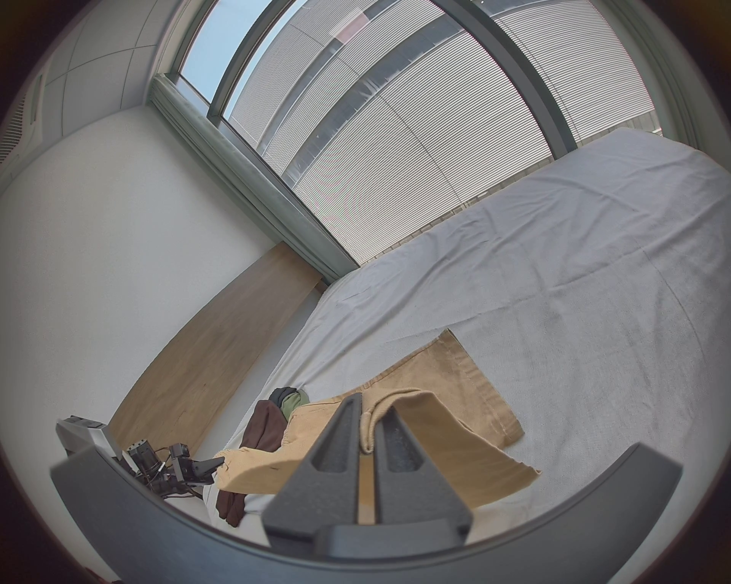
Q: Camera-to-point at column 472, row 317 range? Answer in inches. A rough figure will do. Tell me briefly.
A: I'd say 14in.
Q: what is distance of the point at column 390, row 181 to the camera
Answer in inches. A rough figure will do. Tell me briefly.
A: 38in.
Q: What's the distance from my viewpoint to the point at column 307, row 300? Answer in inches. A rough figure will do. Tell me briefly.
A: Estimated at 51in.
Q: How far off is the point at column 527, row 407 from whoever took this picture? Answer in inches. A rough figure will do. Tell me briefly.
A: I'd estimate 7in.
